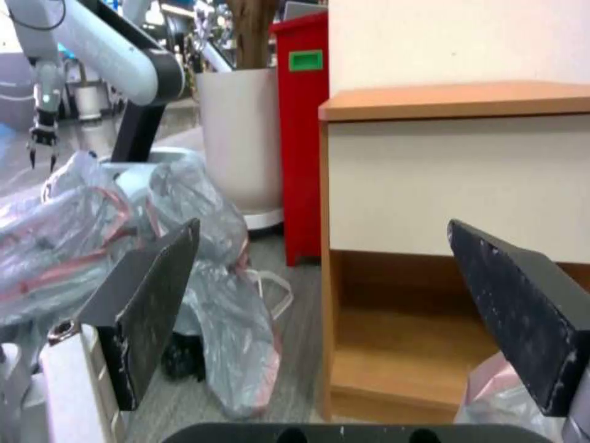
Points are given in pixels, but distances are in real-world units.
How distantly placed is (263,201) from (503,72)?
0.747 meters

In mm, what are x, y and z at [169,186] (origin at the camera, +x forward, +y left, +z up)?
(824, 337, 70)

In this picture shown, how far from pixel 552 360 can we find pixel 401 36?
26.62 inches

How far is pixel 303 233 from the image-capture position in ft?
3.187

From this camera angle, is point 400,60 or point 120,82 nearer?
point 400,60

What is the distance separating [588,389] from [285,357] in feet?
2.187

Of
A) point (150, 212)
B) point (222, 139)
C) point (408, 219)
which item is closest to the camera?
point (408, 219)

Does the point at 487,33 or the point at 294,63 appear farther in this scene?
the point at 294,63

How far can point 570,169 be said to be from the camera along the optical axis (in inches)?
14.02

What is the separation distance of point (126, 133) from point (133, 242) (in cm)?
59.3

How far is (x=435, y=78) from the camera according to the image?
0.647 metres

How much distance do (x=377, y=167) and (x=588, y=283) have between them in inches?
13.03

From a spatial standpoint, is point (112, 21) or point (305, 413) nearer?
point (305, 413)

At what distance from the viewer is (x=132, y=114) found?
3.874ft

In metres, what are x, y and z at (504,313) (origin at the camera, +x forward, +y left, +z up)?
(0.090, -0.064, -0.021)

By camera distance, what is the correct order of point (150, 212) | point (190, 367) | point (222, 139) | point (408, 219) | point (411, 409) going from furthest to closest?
point (222, 139), point (150, 212), point (190, 367), point (411, 409), point (408, 219)

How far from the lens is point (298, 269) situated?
0.978 meters

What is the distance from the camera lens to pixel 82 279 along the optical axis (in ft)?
1.919

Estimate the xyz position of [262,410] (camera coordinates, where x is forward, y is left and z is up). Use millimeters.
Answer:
(566, 58, -269)

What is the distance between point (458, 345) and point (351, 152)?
1.324ft

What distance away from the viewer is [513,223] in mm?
387

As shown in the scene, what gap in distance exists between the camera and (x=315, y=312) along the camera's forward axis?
2.657ft

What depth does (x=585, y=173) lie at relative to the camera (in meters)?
0.354
